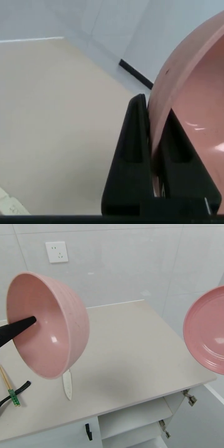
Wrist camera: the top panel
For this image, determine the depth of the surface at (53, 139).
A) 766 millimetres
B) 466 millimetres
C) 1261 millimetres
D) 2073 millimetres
B) 466 millimetres

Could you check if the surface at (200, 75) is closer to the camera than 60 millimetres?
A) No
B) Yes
A) No

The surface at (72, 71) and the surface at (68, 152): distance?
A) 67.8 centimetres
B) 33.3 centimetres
B) 33.3 centimetres

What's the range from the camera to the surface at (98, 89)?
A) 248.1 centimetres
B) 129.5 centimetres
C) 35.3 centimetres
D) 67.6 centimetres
D) 67.6 centimetres

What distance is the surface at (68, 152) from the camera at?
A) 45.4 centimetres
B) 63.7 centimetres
A) 45.4 centimetres

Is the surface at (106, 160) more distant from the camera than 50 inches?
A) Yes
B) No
B) No

